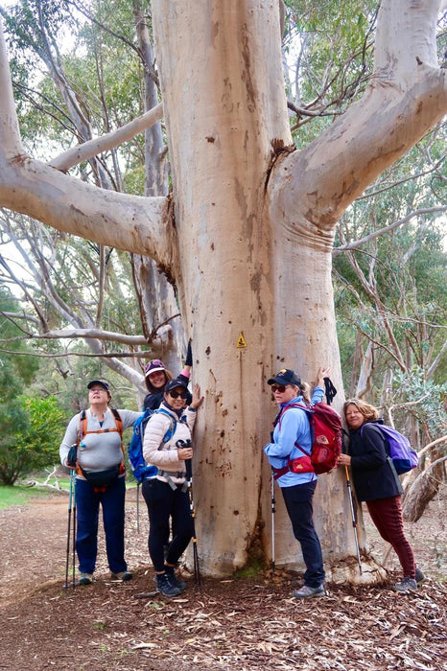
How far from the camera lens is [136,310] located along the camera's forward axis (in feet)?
49.4

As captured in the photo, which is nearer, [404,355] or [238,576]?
[238,576]

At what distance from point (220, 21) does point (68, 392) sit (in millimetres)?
26404

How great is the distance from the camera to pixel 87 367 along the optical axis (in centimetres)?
2723

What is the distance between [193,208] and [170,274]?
23.7 inches

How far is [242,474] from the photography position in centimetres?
430

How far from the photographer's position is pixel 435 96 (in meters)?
3.80

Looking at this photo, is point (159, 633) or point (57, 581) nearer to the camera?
point (159, 633)

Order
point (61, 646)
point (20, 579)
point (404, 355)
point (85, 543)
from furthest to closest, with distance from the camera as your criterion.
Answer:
point (404, 355) → point (20, 579) → point (85, 543) → point (61, 646)

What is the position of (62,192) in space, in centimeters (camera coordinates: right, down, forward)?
(-119, -106, 477)

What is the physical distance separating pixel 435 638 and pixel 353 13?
796 centimetres

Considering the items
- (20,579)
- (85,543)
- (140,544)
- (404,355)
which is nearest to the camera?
(85,543)

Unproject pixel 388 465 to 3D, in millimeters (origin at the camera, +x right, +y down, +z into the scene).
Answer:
(1122, 881, 4383)

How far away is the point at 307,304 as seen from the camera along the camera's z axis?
4.44m

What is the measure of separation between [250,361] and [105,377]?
25072mm

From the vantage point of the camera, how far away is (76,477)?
500cm

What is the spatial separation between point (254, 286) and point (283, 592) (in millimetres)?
1976

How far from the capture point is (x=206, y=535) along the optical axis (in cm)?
438

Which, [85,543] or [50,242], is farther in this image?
[50,242]

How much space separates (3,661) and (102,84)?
8.68 meters

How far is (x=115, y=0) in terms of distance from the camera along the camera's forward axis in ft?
32.8

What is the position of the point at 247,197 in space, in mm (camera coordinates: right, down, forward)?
(169, -951, 4469)

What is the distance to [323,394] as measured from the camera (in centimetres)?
432
